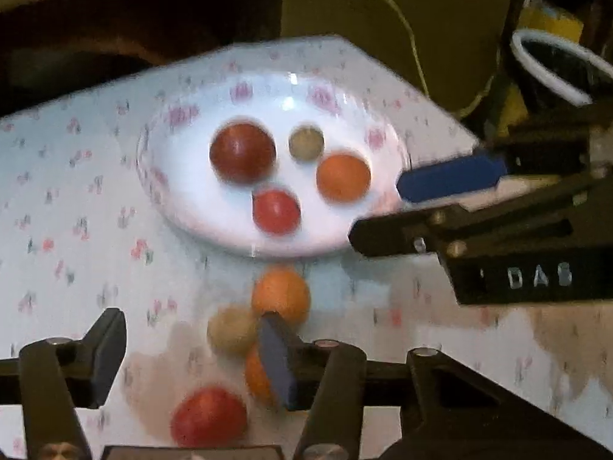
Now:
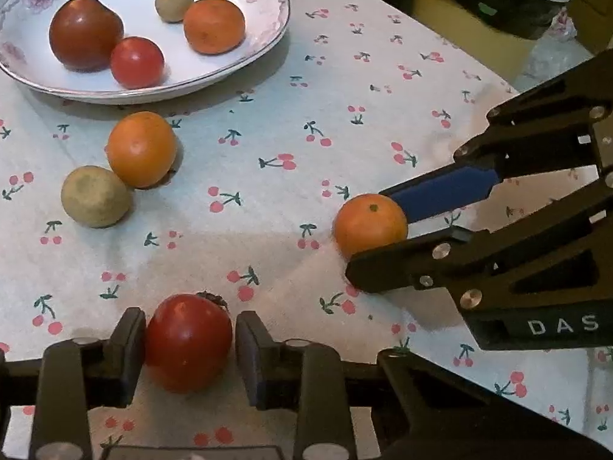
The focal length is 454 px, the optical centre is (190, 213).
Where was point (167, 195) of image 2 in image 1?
hidden
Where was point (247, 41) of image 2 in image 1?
[371, 195]
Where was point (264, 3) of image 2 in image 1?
[387, 158]
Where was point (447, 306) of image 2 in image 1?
hidden
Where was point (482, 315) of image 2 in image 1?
on the gripper
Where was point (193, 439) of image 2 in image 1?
out of view
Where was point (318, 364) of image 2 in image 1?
on the gripper
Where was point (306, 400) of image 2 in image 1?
on the gripper
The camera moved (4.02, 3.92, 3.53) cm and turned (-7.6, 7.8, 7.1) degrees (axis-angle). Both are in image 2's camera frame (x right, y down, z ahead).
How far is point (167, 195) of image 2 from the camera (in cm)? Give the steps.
In image 1: hidden, so can't triangulate
Estimated depth ≈ 20.5 cm
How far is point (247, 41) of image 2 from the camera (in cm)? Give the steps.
In image 1: (371, 195)
Lens distortion: too large to triangulate
Estimated depth ≈ 25.1 cm
